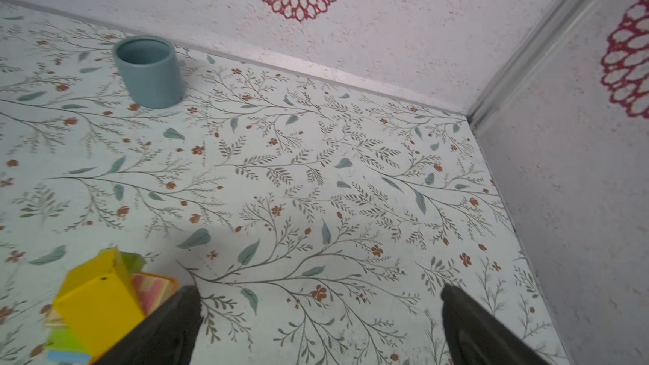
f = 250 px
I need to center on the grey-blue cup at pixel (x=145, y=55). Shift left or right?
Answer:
Left.
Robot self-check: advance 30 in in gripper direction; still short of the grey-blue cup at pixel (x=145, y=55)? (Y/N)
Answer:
N.
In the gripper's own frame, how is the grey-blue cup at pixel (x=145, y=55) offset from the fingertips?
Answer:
Left: 10.3 in / up: 1.7 in / forward: 13.6 in.
